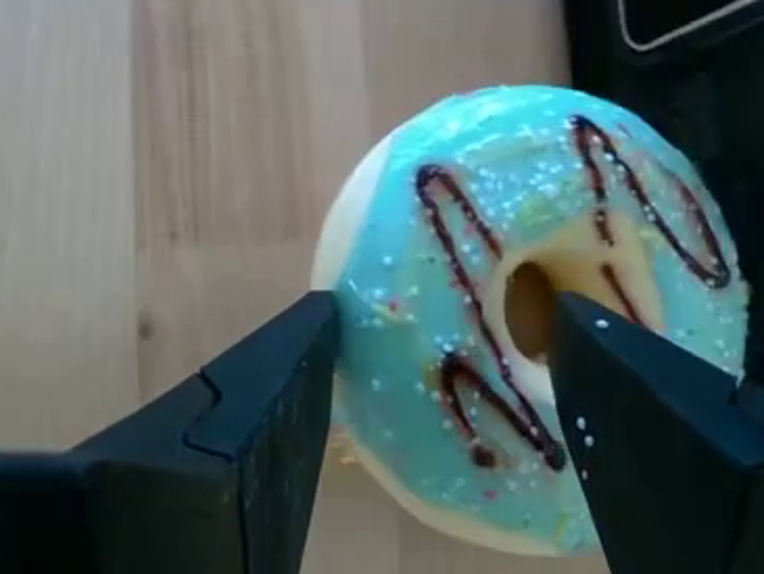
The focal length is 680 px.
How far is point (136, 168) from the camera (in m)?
0.124
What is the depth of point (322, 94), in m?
0.135
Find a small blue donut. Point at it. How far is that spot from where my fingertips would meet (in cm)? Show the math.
Where the fingertips would meet: pixel (423, 324), depth ≈ 11.0 cm
Small blue donut: pixel (529, 180), depth ≈ 10.0 cm
Forward = object depth - fingertip depth = 10.0 - 11.0 = -1.0 cm
Right of the fingertips ≈ 1.5 cm
Down from the fingertips ≈ -2.3 cm
Straight-line distance = √(forward² + right² + down²) = √((-1.0)² + 1.5² + (-2.3)²) = 2.9 cm
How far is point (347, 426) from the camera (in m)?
0.100
